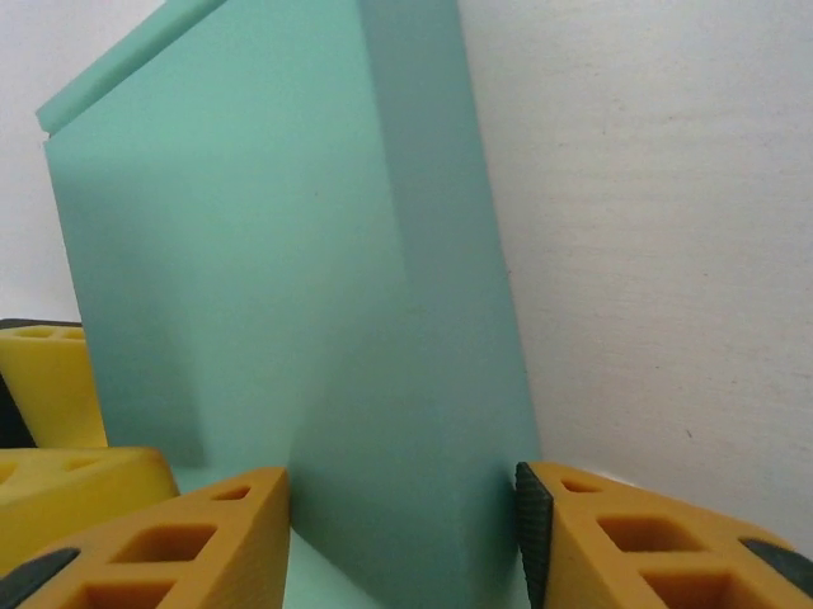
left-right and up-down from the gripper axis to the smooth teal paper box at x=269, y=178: 24 mm to the left, then 56 mm up
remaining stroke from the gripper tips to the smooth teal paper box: 13 mm
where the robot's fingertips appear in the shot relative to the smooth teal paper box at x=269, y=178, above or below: below
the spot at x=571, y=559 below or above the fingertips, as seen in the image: below
